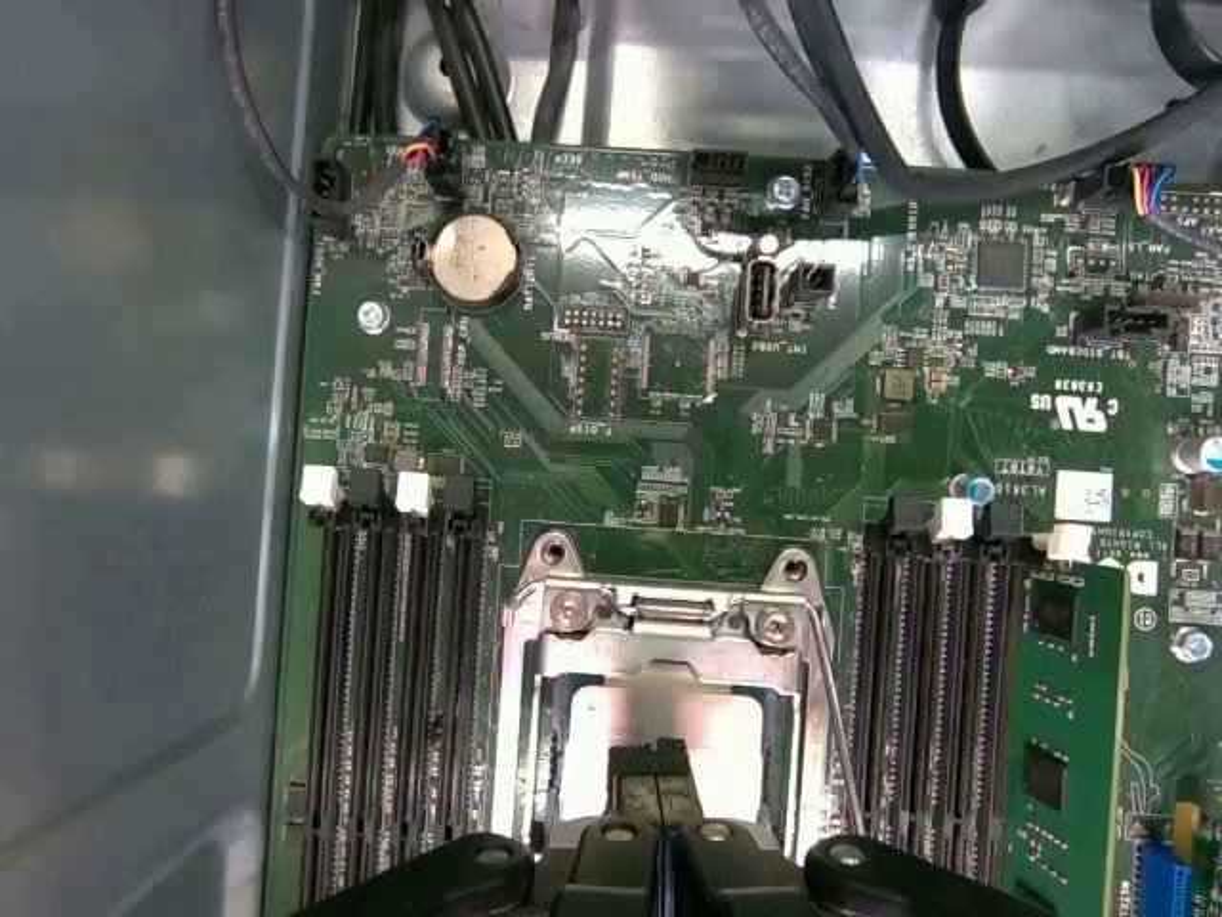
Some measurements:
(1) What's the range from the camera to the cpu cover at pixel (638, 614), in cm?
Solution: 17.0 centimeters
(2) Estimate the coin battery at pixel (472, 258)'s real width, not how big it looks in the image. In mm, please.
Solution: 20 millimeters
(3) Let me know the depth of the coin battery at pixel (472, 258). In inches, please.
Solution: 6.8 inches
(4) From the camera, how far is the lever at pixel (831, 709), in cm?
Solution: 17.2 centimeters
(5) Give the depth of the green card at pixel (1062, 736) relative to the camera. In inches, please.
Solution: 6.0 inches
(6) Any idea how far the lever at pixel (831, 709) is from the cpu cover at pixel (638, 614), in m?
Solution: 0.049 meters
